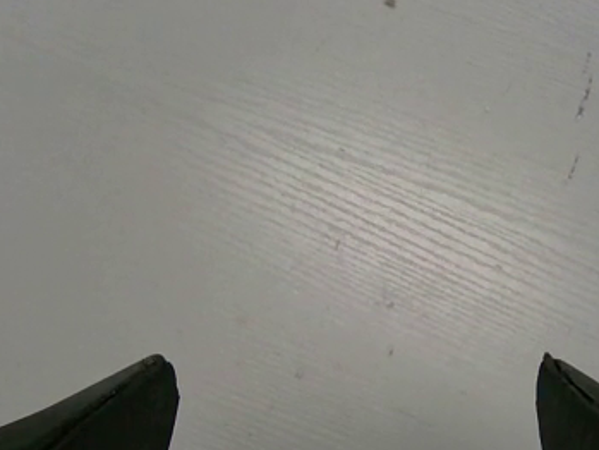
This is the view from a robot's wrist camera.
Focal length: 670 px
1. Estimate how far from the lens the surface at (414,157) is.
34.4 cm
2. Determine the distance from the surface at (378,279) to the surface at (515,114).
10.9 cm
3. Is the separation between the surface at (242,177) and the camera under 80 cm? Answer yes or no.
yes
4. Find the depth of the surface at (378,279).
33.6 cm
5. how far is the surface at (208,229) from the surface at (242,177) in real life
3.2 cm
